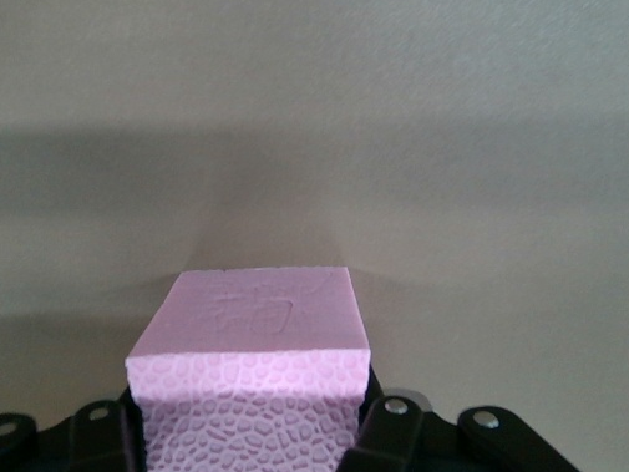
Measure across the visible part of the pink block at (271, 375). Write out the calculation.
Real size ≈ 5.7 cm
Edge pixels: (128, 375), (368, 375)
Size in pixels = 368 - 128 = 240 px
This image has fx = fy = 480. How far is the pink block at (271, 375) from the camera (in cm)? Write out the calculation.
Distance = focal length * real size / size in pixels = 480 * 5.7 / 240 = 11.4 cm
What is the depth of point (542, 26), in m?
0.16
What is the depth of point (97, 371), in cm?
18.3
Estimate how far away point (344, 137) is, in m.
0.16
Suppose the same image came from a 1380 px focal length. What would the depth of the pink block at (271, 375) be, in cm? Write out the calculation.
Distance = focal length * real size / size in pixels = 1380 * 5.7 / 240 = 32.8 cm
